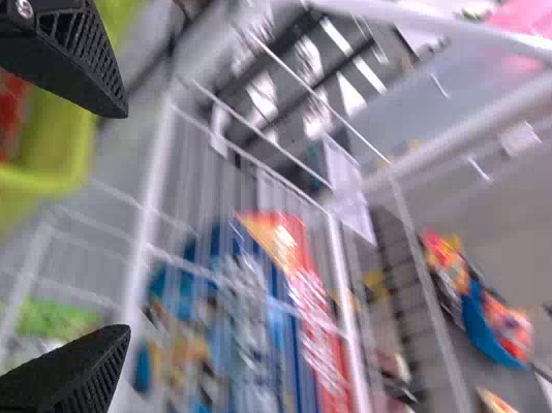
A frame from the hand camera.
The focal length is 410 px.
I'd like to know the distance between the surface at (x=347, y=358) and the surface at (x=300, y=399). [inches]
It's about 2.5 in.
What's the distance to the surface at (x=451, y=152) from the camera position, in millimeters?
I'd say 1828 mm.
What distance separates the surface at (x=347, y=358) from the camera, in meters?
It's about 0.392 m away.
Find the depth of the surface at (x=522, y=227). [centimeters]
145.9 cm.
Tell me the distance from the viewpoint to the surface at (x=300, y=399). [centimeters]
Roughly 35.7 cm.
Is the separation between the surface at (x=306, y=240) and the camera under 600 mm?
Yes.
